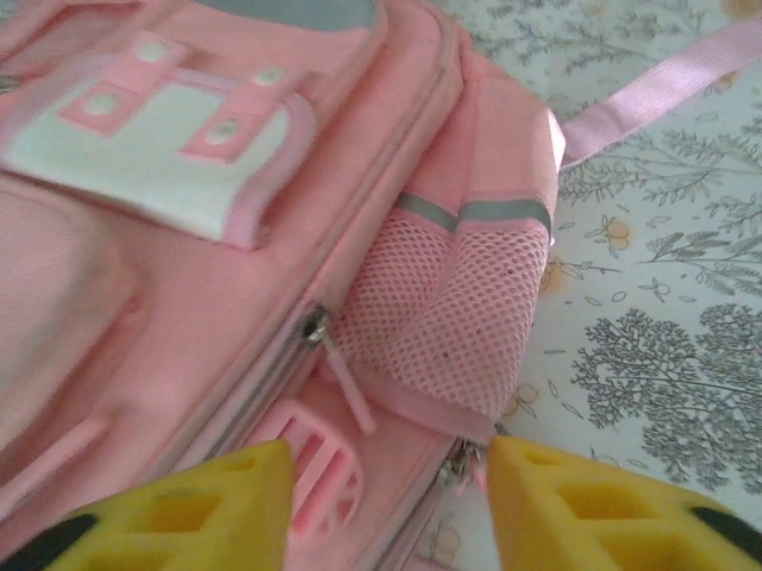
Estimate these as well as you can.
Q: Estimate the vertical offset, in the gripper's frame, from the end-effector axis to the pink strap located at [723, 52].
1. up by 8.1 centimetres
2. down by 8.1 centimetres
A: 1
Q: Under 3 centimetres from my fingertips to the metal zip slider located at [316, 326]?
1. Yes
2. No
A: 2
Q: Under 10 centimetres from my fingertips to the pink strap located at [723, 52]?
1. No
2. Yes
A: 1
